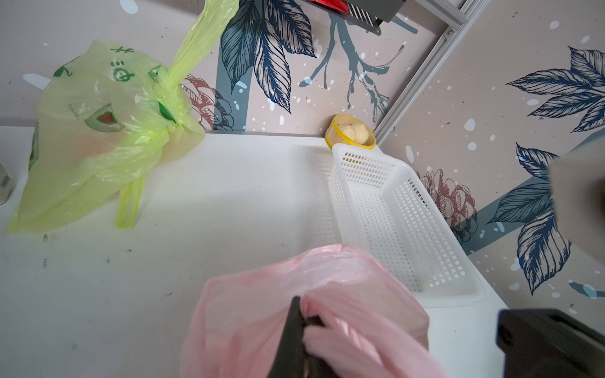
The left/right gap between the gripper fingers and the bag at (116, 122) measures 8.8 in left.
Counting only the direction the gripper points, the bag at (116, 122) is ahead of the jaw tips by 7.9 in.
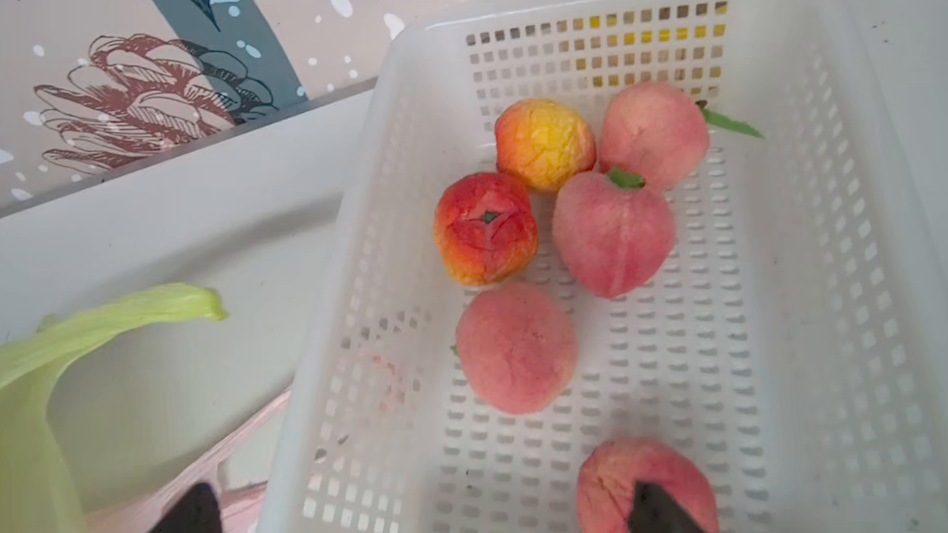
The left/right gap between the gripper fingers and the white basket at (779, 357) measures 7.6 in right.
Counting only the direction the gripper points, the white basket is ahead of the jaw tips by 6.5 in.
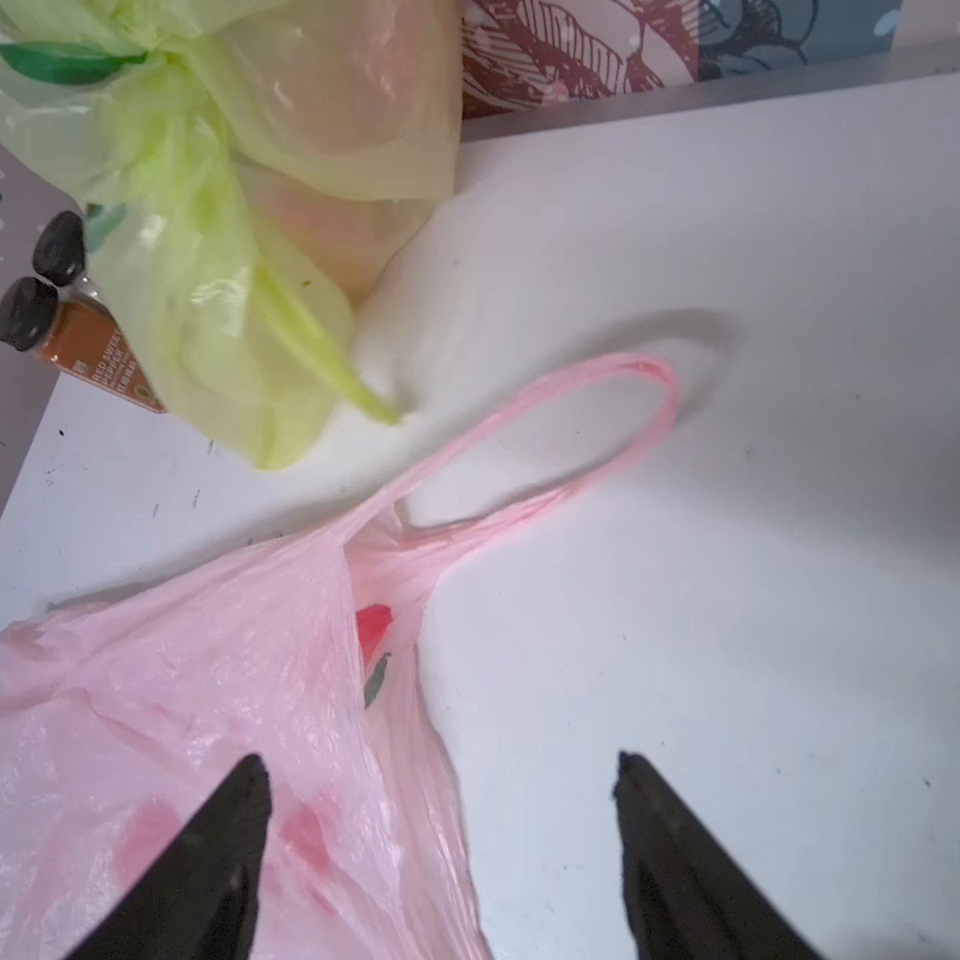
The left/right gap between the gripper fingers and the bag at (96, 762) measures 8.3 in left.
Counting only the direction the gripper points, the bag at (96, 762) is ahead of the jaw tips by 6.1 in.
